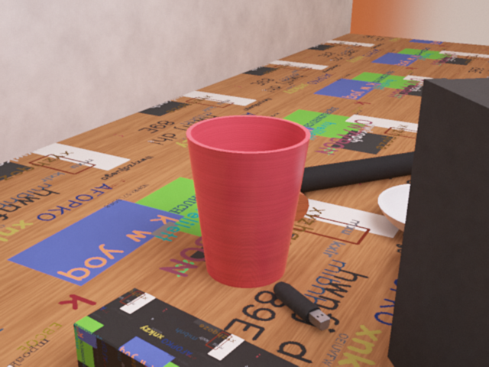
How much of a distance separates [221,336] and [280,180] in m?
0.118

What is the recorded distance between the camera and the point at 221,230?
408 mm

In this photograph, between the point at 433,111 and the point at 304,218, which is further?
the point at 304,218

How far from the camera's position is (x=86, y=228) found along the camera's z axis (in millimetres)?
509

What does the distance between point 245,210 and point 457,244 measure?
155mm

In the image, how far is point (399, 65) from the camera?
1.192m

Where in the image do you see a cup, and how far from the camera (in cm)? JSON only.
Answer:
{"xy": [247, 194], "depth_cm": 38.8}

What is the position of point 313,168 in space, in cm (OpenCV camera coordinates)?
(6.8, -1.5, 58.0)

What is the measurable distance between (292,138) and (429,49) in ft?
3.451

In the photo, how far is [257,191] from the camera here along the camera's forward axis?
0.387m

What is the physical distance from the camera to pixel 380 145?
0.726 m

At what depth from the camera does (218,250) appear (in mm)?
417

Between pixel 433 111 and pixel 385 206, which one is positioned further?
pixel 385 206

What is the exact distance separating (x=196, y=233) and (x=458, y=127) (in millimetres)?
282

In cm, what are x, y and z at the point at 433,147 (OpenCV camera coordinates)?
(9.2, -1.8, 28.9)

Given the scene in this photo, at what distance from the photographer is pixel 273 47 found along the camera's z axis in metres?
1.197

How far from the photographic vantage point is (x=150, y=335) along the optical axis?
313mm

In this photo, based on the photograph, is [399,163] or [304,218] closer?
[304,218]
